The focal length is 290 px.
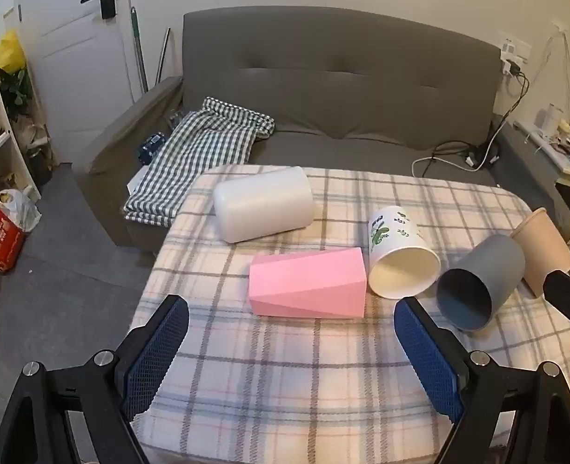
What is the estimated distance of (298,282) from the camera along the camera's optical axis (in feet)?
0.752

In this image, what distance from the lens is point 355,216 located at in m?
0.362

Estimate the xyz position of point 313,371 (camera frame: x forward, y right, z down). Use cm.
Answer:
(22.4, 2.4, 11.9)

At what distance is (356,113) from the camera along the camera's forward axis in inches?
34.92

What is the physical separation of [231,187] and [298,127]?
2.408 feet

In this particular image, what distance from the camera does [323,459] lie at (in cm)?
16.8

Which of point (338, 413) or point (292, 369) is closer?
point (338, 413)

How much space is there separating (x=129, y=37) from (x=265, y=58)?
2.173 feet

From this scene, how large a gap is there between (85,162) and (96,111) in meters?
0.851

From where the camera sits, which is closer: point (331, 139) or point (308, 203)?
point (308, 203)

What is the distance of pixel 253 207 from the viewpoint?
292 mm

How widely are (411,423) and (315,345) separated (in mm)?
114

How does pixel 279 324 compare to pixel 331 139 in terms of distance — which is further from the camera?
pixel 331 139

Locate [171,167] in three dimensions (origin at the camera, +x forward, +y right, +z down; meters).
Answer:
(0.733, -0.314, -0.174)

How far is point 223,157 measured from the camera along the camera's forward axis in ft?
2.471

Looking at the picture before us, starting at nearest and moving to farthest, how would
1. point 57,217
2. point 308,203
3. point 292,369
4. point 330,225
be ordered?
1. point 292,369
2. point 308,203
3. point 330,225
4. point 57,217

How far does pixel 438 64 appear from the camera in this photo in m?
0.727

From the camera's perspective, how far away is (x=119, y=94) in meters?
1.091

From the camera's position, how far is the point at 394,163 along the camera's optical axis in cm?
83.1

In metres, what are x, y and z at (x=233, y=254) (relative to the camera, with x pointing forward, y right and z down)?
(0.315, -0.057, 0.025)

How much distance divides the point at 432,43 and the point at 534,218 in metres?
0.758

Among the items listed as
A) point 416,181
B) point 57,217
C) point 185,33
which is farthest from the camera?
point 57,217

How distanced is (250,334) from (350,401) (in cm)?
10.7
